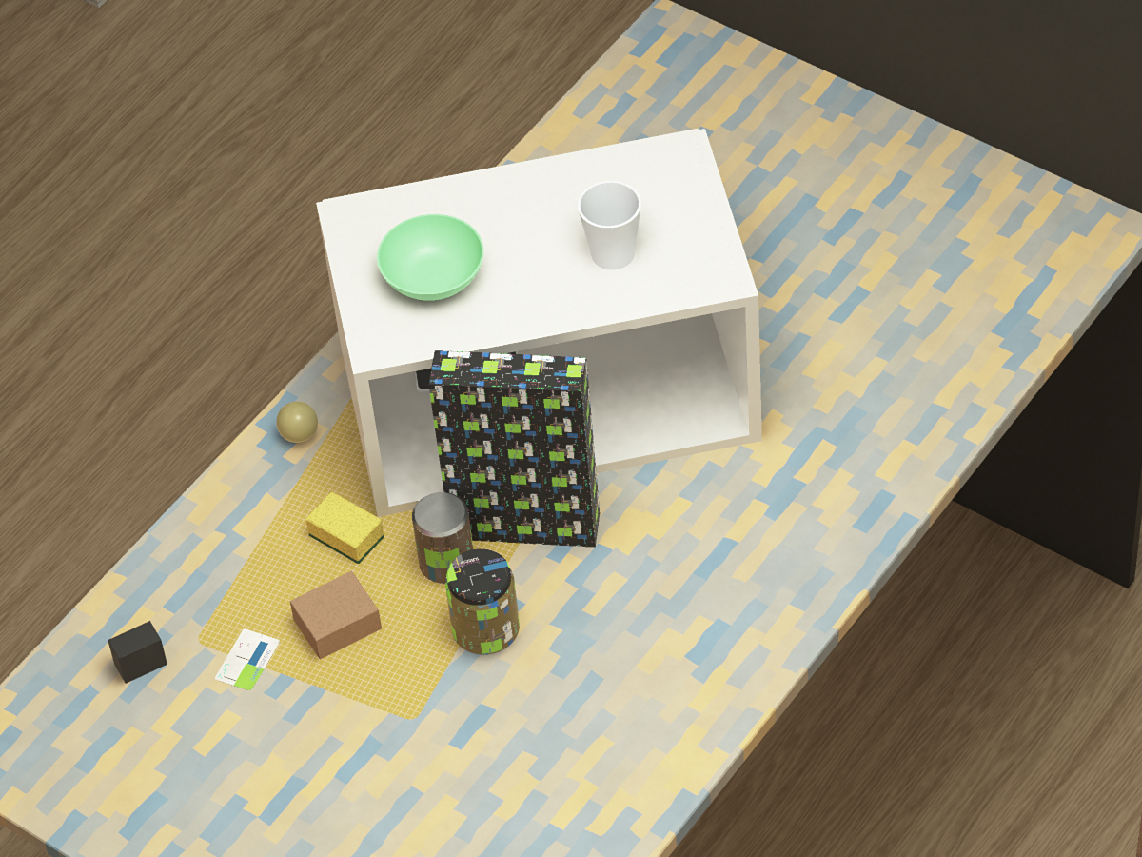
What is the direct line distance between the cup at pixel (610, 223) and the point at (503, 152)? Measure in m. Answer in a sentence.
Between the cup at pixel (610, 223) and the point at (503, 152), the distance is 1.76 m.
Find the distance between the point at (378, 484) and the box at pixel (518, 445). Measure in m. Answer in a sentence.
Between the point at (378, 484) and the box at pixel (518, 445), the distance is 0.25 m.
Depth to the point at (698, 332), please. Measure in m. Tell me briefly.
The point at (698, 332) is at a depth of 4.80 m.
What distance separates the box at pixel (518, 445) from the camera? Measure in m. Answer in a sentence.
The range from the camera to the box at pixel (518, 445) is 4.44 m.
Can you measure the point at (320, 630) to the card at pixel (247, 660)? Measure in m. Answer in a sentence.
The 3D distance between the point at (320, 630) and the card at pixel (247, 660) comes to 0.11 m.
I'd like the distance from the camera to the point at (502, 192). Measure in m. Answer in a sentence.
From where the picture was taken, the point at (502, 192) is about 4.60 m away.
dist the point at (276, 266) to the bowl at pixel (430, 256)? Measure in m. Answer in a sentence.
Taking depth into account, the point at (276, 266) and the bowl at pixel (430, 256) are 1.62 m apart.
